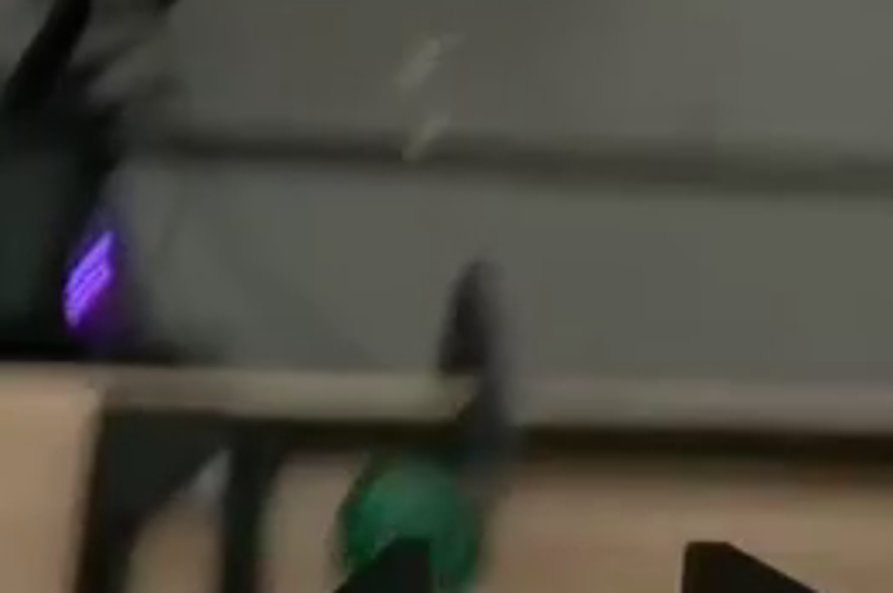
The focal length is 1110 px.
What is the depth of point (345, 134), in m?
1.831
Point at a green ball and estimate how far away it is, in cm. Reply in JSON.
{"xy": [407, 502], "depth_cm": 43.0}
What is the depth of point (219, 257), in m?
1.671
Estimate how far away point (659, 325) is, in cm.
167.2
